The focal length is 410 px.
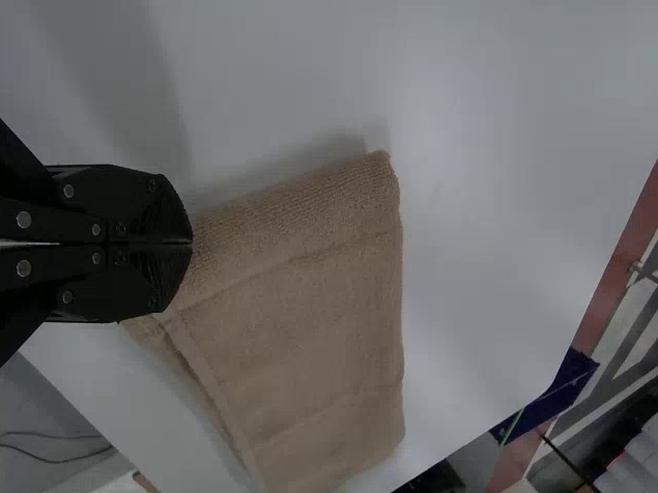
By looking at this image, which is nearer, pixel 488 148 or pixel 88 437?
pixel 488 148

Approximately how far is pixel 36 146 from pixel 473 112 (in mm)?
259

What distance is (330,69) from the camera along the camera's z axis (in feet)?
0.712

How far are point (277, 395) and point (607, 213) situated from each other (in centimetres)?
42.4

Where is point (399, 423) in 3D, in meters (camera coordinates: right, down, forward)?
(0.085, 0.212, 0.489)

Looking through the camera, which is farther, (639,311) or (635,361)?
(635,361)

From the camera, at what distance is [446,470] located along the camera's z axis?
2.951m

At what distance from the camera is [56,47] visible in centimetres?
15.9

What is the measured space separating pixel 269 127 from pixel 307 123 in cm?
2.2

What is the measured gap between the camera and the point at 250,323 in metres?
0.270

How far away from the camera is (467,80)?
0.266m

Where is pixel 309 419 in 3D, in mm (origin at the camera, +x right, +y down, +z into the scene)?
(-18, 160, 376)

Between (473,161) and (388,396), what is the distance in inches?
9.90

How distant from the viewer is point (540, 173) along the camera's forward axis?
1.195 ft

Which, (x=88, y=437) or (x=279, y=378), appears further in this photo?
(x=88, y=437)

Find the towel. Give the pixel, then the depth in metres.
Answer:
(319, 310), 0.293 metres

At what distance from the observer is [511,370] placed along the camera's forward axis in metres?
0.619

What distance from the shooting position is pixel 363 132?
250 millimetres
